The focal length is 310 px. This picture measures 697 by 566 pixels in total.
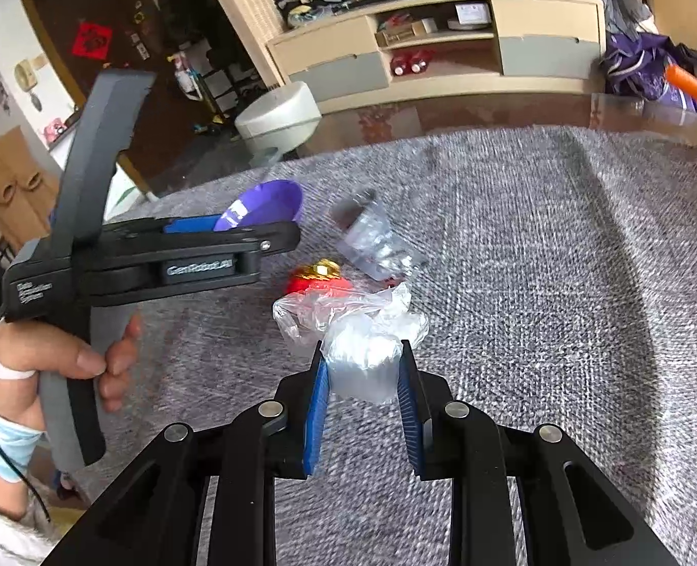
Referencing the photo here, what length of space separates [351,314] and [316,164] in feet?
0.750

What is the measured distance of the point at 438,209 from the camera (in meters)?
0.211

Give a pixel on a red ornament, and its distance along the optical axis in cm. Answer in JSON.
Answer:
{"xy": [317, 278], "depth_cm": 16.9}

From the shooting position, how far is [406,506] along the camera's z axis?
0.371 ft

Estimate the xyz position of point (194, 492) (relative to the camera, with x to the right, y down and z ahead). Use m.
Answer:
(-0.036, 0.049, 0.055)

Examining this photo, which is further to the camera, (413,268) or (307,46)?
(307,46)

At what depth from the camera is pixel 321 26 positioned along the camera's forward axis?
1015mm

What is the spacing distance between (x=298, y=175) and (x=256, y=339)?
180mm

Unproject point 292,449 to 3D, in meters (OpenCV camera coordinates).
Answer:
(-0.014, 0.040, 0.067)

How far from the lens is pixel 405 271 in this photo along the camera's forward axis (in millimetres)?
187

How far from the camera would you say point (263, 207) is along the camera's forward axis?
0.780 ft

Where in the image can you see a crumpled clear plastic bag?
(361, 342)

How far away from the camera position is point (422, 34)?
1.027 metres

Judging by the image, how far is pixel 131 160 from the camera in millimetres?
1564

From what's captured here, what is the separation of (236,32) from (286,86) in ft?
1.284

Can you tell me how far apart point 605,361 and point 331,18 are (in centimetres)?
148.4

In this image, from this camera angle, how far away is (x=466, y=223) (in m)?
0.195

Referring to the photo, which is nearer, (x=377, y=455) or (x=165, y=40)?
(x=377, y=455)

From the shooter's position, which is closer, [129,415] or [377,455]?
[377,455]
